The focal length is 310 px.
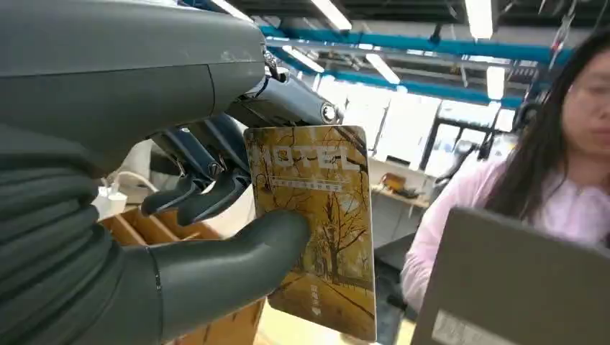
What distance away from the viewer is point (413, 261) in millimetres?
646

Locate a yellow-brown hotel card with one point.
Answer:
[317, 225]
